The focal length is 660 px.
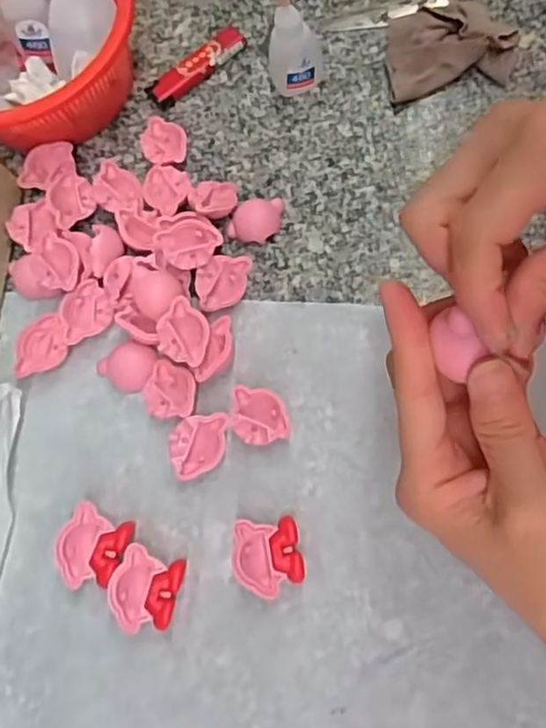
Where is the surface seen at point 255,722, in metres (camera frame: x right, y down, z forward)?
(-0.004, 0.167, 0.349)

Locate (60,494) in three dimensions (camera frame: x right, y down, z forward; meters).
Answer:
(-0.110, 0.065, 0.386)

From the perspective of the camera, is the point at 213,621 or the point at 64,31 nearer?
the point at 213,621

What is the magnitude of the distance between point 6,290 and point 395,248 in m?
0.236

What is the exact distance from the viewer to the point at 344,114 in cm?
41.1

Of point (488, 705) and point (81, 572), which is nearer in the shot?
point (488, 705)

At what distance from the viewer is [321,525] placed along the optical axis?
36.0 centimetres

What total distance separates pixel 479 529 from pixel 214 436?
17.1cm

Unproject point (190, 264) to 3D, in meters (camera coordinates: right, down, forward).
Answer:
(-0.045, -0.060, 0.380)

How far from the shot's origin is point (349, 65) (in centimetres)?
41.9

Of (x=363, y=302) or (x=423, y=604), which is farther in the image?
(x=363, y=302)

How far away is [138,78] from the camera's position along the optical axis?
0.440 meters

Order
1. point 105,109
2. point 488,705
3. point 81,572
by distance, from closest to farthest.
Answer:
point 488,705 < point 81,572 < point 105,109

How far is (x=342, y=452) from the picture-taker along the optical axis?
36.7 centimetres

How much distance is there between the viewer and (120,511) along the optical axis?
38.0cm

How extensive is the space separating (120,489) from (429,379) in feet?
0.682

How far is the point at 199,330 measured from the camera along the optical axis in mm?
373

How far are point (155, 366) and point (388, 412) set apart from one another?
0.436 feet

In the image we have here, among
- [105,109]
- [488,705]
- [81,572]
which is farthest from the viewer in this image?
[105,109]

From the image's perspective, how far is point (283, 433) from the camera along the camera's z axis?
1.182ft

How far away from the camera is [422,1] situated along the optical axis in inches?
16.69

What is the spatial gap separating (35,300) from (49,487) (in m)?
0.109

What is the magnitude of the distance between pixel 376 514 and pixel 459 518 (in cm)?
12.3
